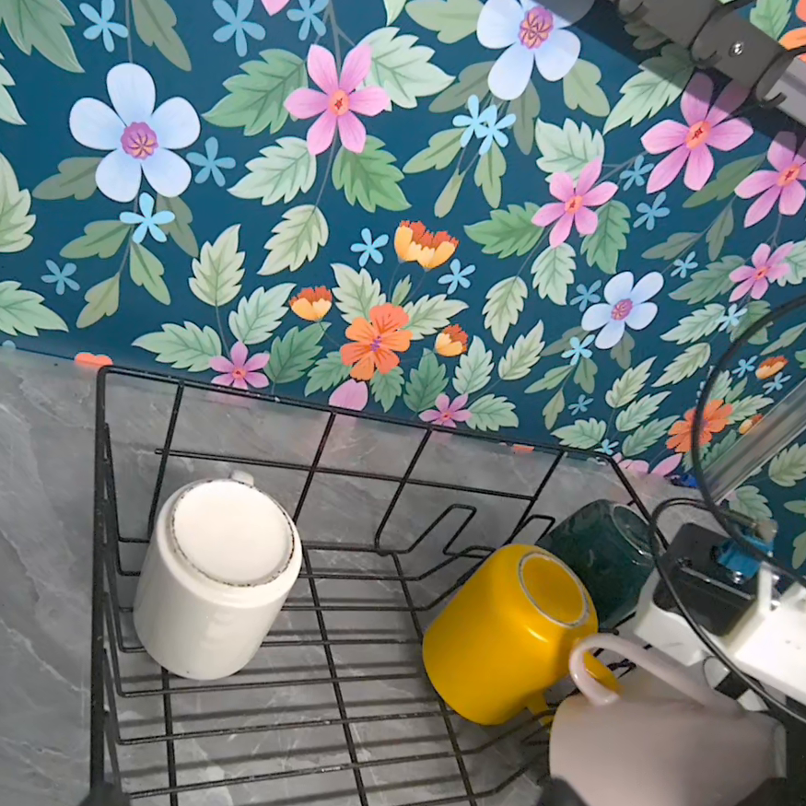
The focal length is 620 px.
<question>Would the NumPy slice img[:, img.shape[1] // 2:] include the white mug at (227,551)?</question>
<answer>no</answer>
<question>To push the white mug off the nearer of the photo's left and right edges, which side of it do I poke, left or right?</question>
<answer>right</answer>
